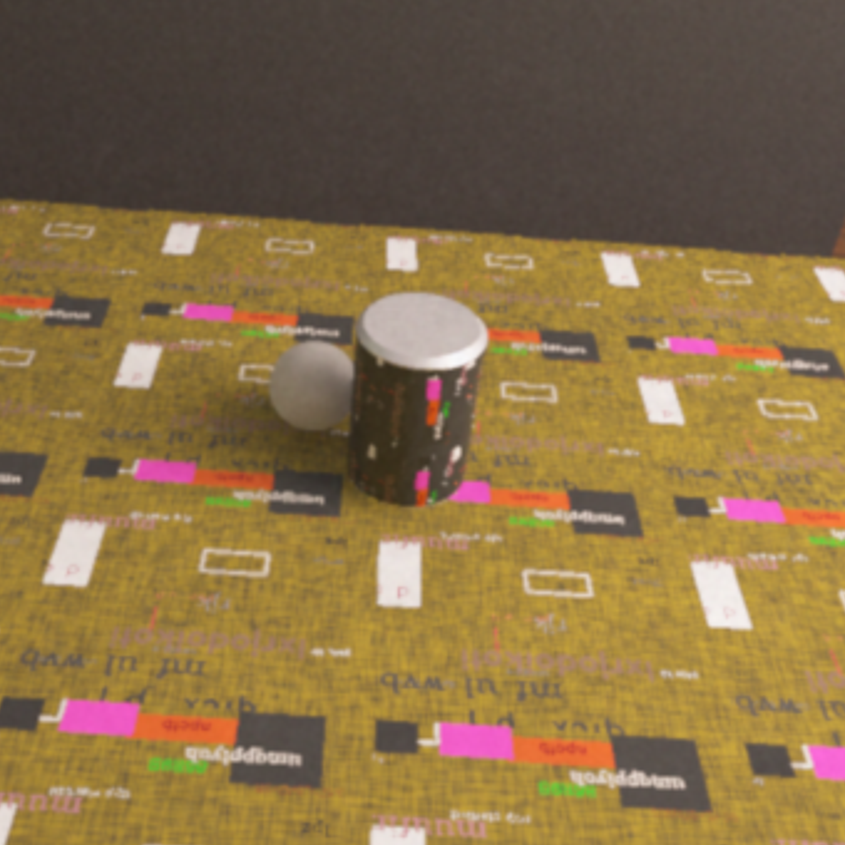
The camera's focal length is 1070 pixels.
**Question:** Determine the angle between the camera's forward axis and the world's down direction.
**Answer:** 52°

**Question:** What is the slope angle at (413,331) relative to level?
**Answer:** 0°

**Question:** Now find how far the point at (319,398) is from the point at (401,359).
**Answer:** 9.8 cm

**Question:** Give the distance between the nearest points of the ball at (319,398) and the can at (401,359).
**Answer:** 1.1 cm

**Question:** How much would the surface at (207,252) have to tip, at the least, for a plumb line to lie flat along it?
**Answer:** 90°

